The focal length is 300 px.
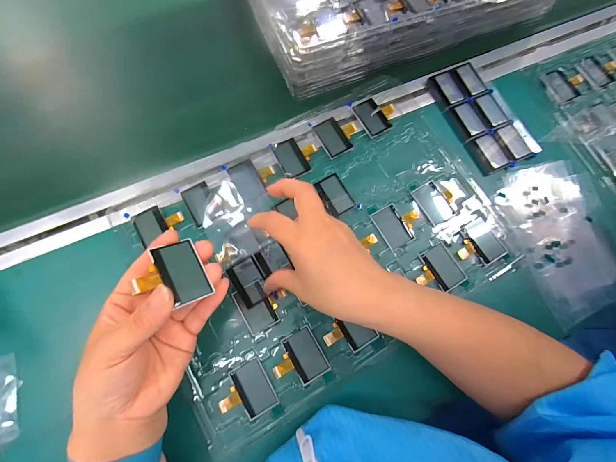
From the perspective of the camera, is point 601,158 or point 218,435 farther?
point 601,158

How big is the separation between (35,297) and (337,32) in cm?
41.5

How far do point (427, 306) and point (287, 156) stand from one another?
214 mm

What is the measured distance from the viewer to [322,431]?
0.771 feet

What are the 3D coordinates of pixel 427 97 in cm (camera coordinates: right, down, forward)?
(14.8, -16.6, 37.1)

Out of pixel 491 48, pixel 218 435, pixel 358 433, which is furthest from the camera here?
pixel 491 48

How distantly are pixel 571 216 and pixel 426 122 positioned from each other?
0.192 m

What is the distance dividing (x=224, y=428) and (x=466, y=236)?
12.05 inches

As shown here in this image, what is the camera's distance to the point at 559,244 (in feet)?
1.068

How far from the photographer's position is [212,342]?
0.955 feet

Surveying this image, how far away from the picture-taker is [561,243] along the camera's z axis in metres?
0.326

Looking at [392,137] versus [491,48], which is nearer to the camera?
[392,137]

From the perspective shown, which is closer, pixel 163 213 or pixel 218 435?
pixel 218 435

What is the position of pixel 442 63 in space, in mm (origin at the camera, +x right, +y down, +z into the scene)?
(174, -217, 387)

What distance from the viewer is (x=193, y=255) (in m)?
0.221

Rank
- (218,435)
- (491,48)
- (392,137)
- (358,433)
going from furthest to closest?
(491,48)
(392,137)
(218,435)
(358,433)

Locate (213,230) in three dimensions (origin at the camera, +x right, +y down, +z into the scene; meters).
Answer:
(-0.100, -0.001, 0.314)

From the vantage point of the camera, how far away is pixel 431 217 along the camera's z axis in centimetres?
32.9

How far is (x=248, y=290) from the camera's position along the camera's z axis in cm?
30.1

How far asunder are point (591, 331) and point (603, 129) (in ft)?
0.936

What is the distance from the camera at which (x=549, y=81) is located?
38.0cm

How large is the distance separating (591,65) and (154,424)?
621mm

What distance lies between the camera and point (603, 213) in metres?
0.335
